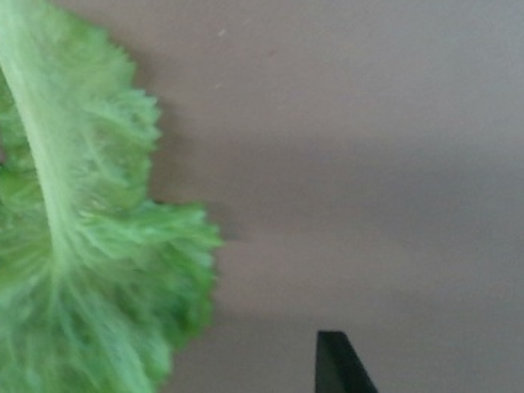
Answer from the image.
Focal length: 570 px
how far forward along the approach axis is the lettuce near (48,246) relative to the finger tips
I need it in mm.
24 mm
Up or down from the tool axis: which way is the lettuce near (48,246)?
Up
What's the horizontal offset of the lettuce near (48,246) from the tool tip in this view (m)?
Left: 0.037 m
